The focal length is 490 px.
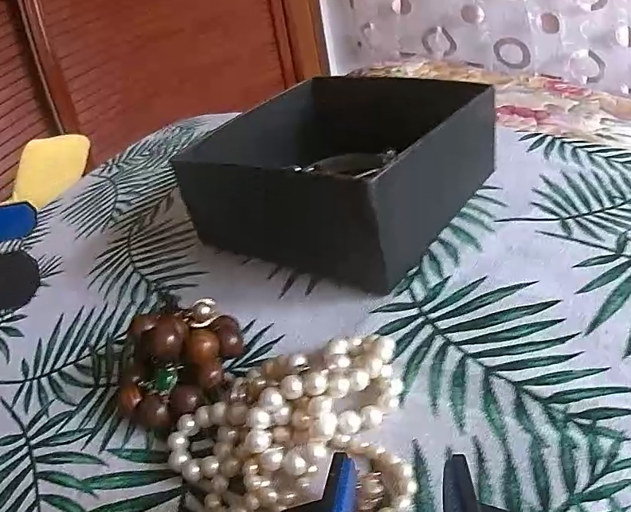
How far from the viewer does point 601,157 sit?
277 mm

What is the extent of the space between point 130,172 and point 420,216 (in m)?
0.315

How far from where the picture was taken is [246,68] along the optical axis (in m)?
1.263

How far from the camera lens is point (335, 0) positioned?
215.9 cm

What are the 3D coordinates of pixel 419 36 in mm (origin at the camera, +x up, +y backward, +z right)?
(1018, -2046, 424)

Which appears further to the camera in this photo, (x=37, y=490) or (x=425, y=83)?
(x=425, y=83)

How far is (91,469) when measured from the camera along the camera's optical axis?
0.550ft

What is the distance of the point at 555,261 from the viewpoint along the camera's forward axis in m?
0.202

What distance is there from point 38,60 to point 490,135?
891mm

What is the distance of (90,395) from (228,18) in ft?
3.899

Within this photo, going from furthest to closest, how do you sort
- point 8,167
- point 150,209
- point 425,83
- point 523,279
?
point 8,167 → point 150,209 → point 425,83 → point 523,279

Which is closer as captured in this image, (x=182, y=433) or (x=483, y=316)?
(x=182, y=433)

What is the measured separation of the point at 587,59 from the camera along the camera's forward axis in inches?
65.46

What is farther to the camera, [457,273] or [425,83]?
[425,83]

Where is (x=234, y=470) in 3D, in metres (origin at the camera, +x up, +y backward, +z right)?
(-0.068, -0.146, -0.028)

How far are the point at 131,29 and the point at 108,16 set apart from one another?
2.65 inches

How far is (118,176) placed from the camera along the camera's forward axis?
430mm

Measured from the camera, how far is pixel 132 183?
40.3 cm

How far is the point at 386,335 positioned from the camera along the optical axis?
0.189 m

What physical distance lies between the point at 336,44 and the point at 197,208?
2294 mm

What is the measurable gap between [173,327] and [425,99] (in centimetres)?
18.9

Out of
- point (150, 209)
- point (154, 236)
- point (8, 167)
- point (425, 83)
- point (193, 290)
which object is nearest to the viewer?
point (193, 290)

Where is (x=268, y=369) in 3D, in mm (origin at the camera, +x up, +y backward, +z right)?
(-41, -178, -18)
